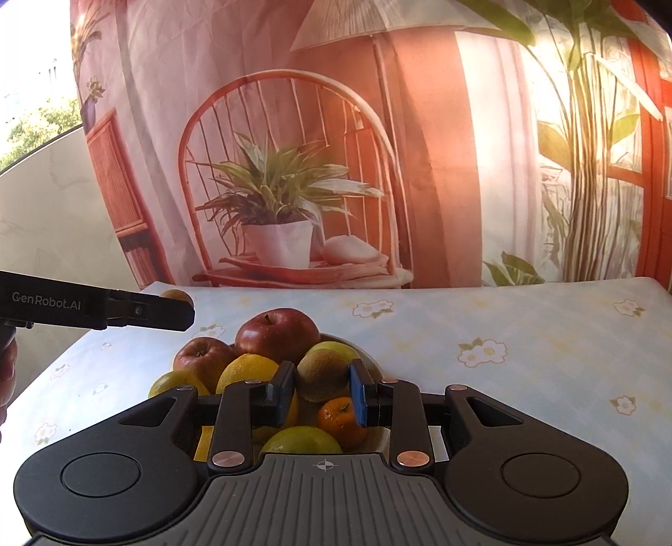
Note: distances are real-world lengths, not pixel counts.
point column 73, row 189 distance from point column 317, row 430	1049 mm
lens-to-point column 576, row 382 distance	177 mm
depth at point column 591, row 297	255 mm
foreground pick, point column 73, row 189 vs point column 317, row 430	Point column 317, row 430
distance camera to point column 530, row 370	206 mm
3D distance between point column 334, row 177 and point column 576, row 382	391 mm
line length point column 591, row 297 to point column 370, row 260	325 mm
